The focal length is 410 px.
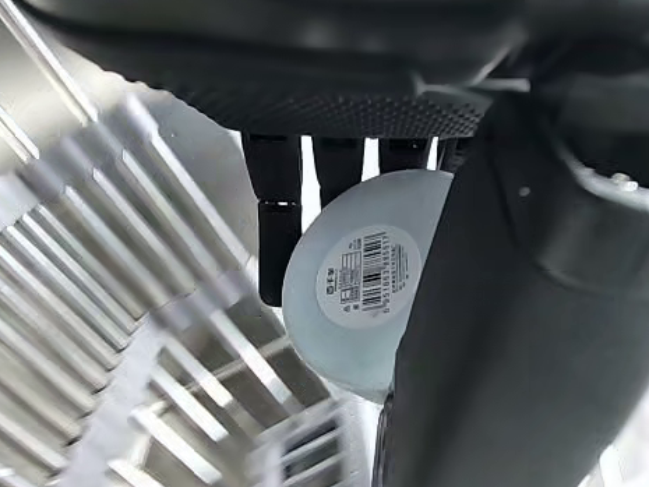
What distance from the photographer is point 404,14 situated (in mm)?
43

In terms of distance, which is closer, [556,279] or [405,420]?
[556,279]

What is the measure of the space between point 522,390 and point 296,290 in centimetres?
7.3

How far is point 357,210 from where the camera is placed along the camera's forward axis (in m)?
0.114

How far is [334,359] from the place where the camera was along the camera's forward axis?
10.4 cm

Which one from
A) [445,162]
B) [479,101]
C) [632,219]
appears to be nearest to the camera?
[632,219]

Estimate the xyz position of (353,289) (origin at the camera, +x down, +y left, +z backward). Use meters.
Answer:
(0.012, -0.008, -0.106)

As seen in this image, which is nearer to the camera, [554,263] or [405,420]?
[554,263]

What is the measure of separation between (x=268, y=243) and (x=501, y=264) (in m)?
0.104

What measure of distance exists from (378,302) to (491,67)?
64 millimetres

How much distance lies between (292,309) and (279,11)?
0.082m

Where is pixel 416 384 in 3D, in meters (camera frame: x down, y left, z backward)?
(0.022, -0.014, -0.062)

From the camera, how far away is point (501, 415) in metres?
0.055

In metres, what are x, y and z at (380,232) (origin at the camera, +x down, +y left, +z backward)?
(-0.003, -0.015, -0.108)

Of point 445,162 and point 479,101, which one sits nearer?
point 479,101

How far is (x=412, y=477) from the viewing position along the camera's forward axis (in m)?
0.067

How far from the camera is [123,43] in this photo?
2.07 inches

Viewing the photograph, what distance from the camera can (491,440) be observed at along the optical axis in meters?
0.057

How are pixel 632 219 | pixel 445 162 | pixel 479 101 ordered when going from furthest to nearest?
1. pixel 445 162
2. pixel 479 101
3. pixel 632 219

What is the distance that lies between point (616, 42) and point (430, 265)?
0.111 feet

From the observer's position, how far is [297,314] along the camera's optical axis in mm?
114

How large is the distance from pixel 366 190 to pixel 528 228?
0.242 ft

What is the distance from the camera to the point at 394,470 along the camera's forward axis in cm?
7.1
